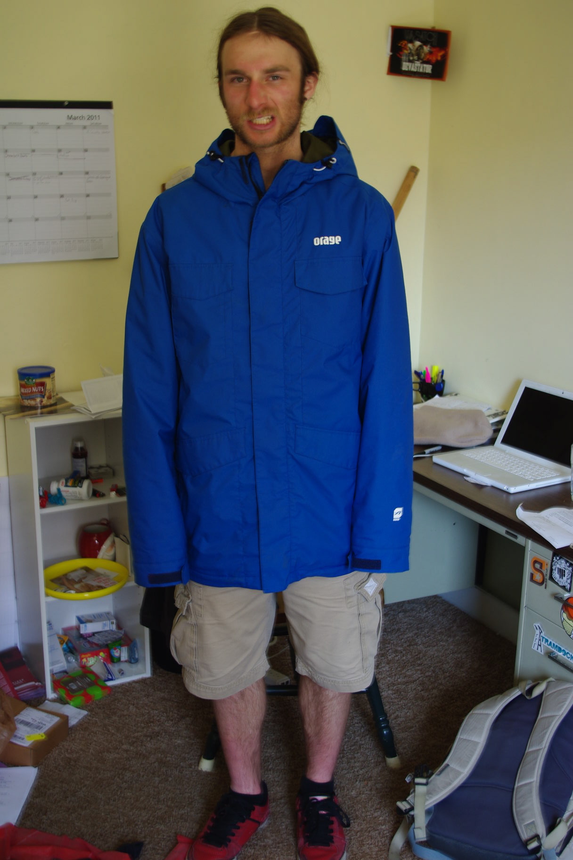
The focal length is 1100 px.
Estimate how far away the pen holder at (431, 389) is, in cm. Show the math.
Edges: (418, 388), (444, 388)
True span ≈ 8.7 cm
Apparent span = 444 - 418 = 26 px
Depth = focal length * true span / apparent span = 1100 * 8.7 / 26 = 368.1 cm
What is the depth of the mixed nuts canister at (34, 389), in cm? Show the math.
Edges: (36, 365), (36, 408)
True span ≈ 12.4 cm
Apparent span = 408 - 365 = 43 px
Depth = focal length * true span / apparent span = 1100 * 12.4 / 43 = 317.2 cm
